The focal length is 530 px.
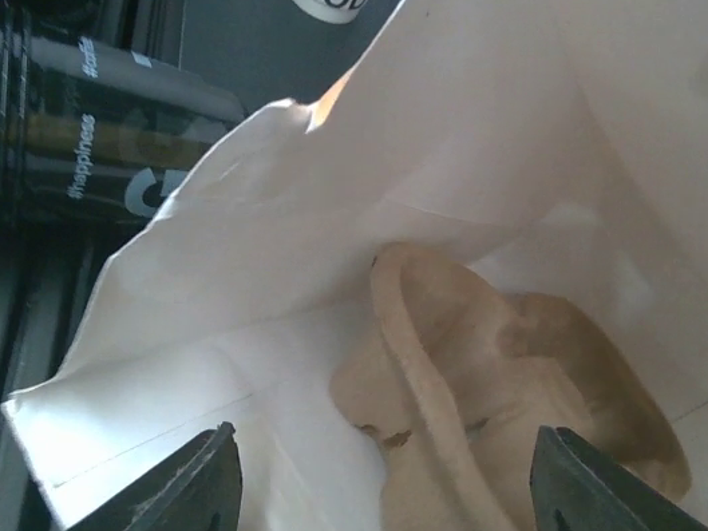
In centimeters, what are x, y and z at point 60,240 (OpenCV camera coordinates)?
(-13.3, -1.2, 24.1)

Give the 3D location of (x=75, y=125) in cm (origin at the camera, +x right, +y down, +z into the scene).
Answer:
(-10.1, -5.1, 19.3)

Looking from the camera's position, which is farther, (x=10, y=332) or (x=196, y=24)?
(x=196, y=24)

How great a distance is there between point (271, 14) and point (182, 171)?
221 millimetres

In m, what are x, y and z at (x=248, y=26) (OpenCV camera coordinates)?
(-0.074, -0.169, 0.372)

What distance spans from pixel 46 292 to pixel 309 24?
27.7 centimetres

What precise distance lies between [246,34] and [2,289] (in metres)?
0.235

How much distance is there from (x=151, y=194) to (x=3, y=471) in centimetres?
11.7

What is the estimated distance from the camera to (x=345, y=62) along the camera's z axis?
393mm

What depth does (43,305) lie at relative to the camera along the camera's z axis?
22.6 cm

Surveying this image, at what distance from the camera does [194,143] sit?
8.71 inches

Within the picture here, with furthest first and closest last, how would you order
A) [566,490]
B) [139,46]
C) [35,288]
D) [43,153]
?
[139,46] > [35,288] > [43,153] > [566,490]

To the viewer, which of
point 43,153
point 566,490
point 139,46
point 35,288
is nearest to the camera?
point 566,490

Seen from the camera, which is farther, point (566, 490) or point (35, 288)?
point (35, 288)

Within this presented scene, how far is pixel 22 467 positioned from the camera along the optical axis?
19.4 cm

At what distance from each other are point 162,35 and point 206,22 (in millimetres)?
37

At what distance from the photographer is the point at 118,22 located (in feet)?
1.054

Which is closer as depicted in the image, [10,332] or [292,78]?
[10,332]

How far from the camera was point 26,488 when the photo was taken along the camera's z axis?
0.627ft

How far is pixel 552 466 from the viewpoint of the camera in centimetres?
8.3

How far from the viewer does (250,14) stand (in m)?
0.379

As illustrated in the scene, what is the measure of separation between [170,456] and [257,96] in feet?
0.972

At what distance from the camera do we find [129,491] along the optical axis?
0.222ft
